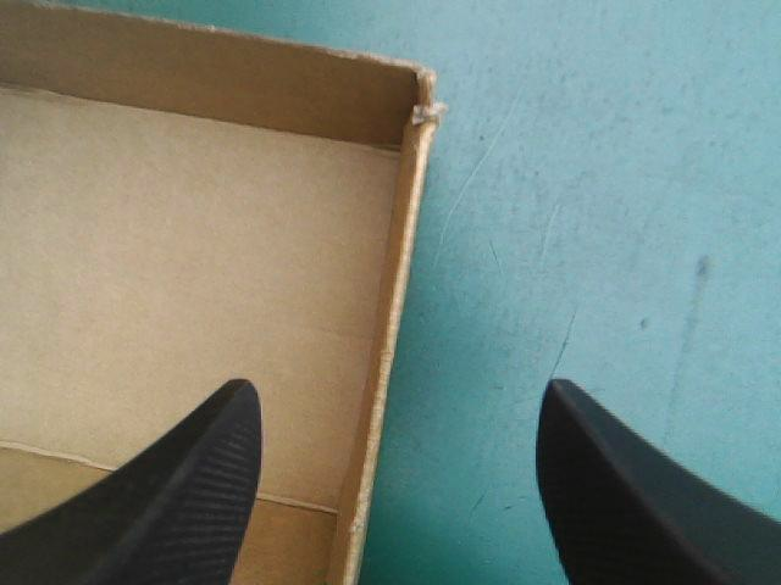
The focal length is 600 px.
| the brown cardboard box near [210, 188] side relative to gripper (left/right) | left |
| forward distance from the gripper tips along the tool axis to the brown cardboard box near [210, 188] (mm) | 179 |
